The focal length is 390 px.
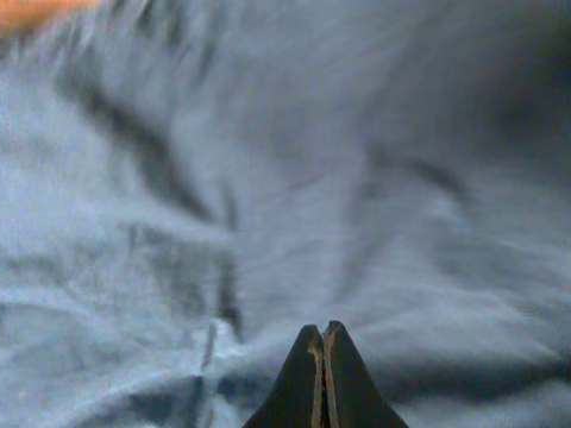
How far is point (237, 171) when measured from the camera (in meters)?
0.203

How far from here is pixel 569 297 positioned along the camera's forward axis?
0.485ft

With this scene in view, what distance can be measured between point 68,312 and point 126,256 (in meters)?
0.069

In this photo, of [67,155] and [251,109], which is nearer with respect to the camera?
[251,109]

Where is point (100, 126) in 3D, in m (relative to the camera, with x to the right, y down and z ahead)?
(-0.108, -0.052, 0.237)

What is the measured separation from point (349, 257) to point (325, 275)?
0.62 inches

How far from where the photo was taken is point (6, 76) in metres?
0.263

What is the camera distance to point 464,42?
0.152 m

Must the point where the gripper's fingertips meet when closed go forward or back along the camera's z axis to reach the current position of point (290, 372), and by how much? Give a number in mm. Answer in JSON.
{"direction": "back", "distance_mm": 23}

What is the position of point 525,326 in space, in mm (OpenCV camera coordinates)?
(103, 48, 156)

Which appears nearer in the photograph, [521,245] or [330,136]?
[521,245]

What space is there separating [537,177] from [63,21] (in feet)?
0.876

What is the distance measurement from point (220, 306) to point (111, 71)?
0.147m

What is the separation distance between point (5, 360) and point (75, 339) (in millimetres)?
78

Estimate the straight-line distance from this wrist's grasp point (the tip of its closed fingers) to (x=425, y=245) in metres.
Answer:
0.094

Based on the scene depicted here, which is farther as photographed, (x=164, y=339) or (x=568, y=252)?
(x=164, y=339)

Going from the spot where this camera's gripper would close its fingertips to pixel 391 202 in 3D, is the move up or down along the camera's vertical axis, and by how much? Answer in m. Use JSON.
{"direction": "up", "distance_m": 0.040}

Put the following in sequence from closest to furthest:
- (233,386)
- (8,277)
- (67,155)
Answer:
(233,386)
(67,155)
(8,277)

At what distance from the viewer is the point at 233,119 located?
20.0 centimetres

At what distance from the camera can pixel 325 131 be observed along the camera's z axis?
0.181 m

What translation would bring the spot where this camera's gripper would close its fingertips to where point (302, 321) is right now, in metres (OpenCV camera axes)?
(0.001, 0.021, 0.105)

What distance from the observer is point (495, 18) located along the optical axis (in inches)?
5.75

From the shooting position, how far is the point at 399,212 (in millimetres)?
172

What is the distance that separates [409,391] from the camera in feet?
0.592

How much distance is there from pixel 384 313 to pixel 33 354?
258 millimetres

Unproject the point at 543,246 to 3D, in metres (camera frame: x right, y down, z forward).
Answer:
(0.106, 0.014, 0.149)

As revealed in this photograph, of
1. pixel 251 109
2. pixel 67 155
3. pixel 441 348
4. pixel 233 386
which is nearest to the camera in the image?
pixel 441 348
